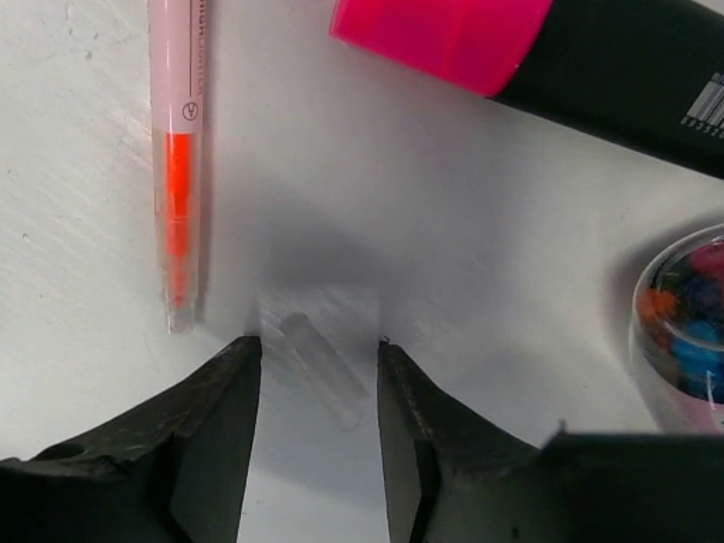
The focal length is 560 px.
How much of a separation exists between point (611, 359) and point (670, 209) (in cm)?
4.6

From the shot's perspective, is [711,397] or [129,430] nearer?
[129,430]

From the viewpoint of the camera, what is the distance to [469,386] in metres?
0.159

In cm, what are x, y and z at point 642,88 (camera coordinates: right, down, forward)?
(5.0, -3.3, 10.3)

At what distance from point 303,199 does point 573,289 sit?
2.83 inches

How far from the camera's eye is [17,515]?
0.044m

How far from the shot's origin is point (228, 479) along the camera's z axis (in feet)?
0.362

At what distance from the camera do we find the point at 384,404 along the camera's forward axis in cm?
11.9

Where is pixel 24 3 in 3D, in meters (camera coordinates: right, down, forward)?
(-0.062, -0.050, 0.101)

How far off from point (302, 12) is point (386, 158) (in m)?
0.033

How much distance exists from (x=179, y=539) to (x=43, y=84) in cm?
9.0

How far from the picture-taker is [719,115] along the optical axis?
4.22 inches

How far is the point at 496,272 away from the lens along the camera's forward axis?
13.9 cm

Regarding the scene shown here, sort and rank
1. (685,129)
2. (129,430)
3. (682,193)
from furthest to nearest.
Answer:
(682,193) > (685,129) > (129,430)

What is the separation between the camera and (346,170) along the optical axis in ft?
0.402

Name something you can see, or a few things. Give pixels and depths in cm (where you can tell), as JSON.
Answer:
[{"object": "clear cap", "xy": [326, 377]}, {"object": "orange pen", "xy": [177, 158], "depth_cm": 11.2}]

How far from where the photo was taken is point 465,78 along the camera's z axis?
10.1 centimetres
